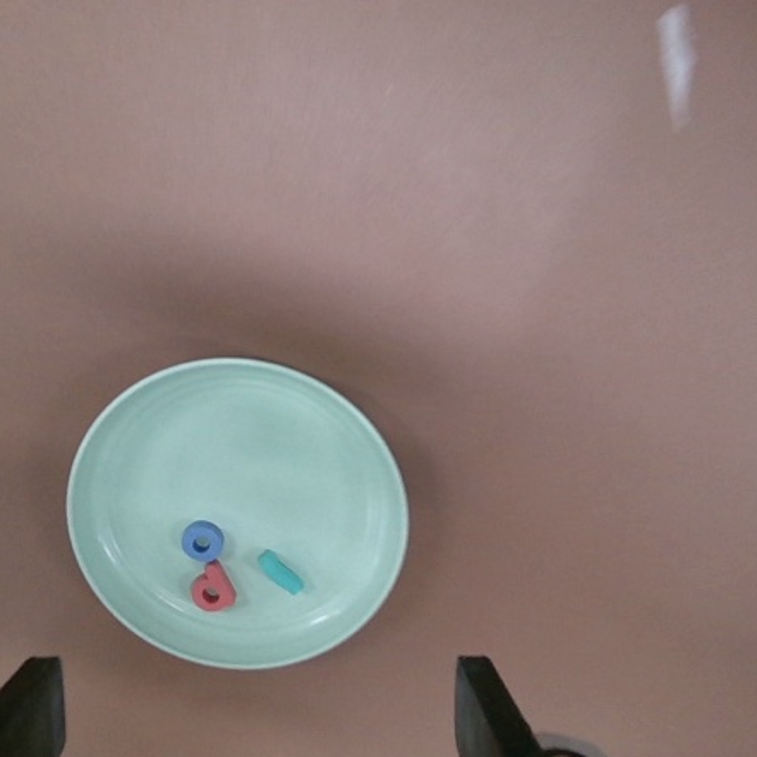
### Horizontal direction for moving the white scrap to the green plate at (251, 447)? (left/right)
(A) left (B) right
A

### Is the green plate at (251, 447) less than 0.5 m wide?
(A) Yes (B) No
A

### Hey, in this wrist-cam shot, is the green plate at (251, 447) down or up from the white scrap?
(A) up (B) down
B

